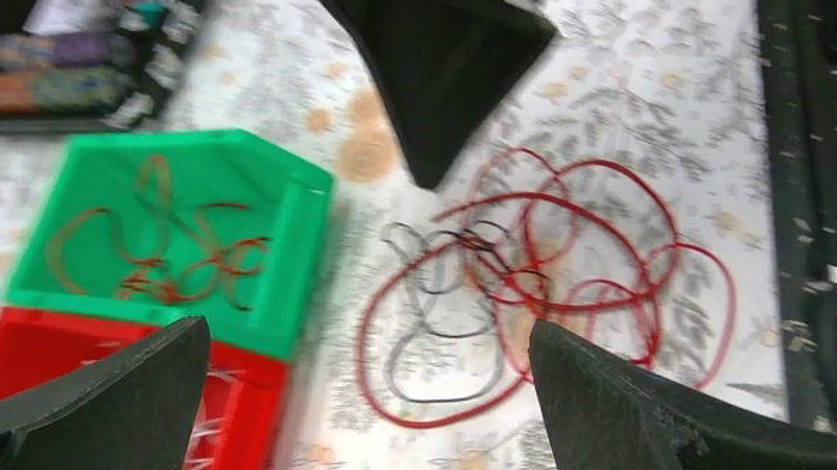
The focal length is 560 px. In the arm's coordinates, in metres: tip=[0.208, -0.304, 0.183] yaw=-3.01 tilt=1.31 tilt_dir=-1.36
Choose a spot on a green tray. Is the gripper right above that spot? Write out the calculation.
Green tray: pixel (218, 167)
Where the gripper would land: (470, 424)
Offset right in the picture ≈ -0.139 m
Offset up in the picture ≈ 0.155 m
Picture right, in the arm's axes = (cos(yaw), sin(yaw)) = (cos(-3.01), sin(-3.01)) = (-0.991, -0.131)
Picture up, in the arm's axes = (-sin(yaw), cos(yaw)) = (0.131, -0.991)
Move = offset right × picture right + offset up × picture up = -0.139 × (-0.991, -0.131) + 0.155 × (0.131, -0.991) = (0.158, -0.135) m
Target = tip + move = (0.208, -0.304) + (0.158, -0.135) = (0.366, -0.439) m
Length of the move = √(0.158² + (-0.135)²) = 0.208 m
Lined up (within 0.02 m)? 0.208 ≥ 0.02, so no
